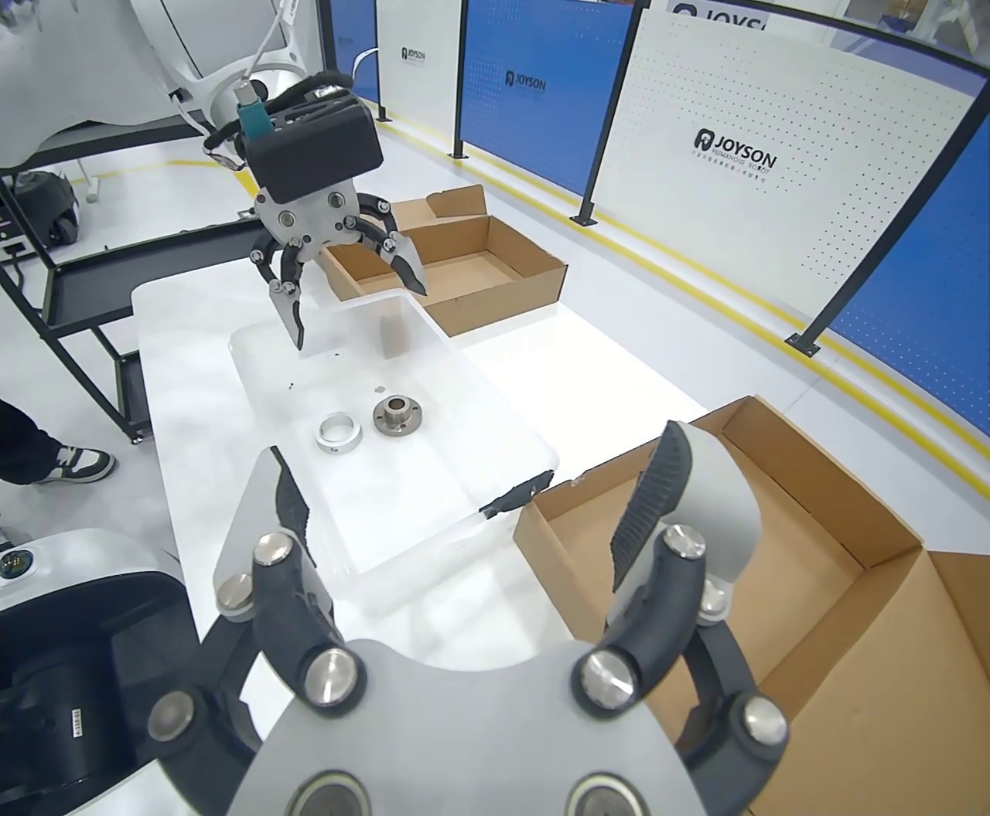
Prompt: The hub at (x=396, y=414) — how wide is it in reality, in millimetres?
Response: I'd say 56 millimetres.

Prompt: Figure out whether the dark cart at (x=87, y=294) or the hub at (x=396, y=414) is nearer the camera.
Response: The hub is closest.

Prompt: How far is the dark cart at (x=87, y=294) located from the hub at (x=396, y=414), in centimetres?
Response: Around 126.0 centimetres, point to point.

